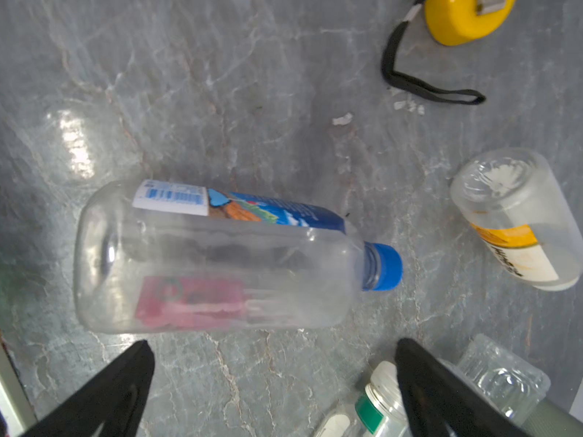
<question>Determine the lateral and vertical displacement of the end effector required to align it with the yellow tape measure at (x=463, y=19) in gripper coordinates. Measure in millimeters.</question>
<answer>Right 126 mm; up 122 mm</answer>
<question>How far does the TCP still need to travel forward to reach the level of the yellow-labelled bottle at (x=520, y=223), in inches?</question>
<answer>4 in</answer>
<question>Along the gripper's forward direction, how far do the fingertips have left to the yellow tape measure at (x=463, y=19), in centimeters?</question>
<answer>13 cm</answer>
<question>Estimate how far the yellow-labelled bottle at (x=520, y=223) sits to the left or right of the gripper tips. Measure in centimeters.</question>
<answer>Right 19 cm</answer>
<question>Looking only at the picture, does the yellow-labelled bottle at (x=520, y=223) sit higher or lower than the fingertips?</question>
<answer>Higher</answer>
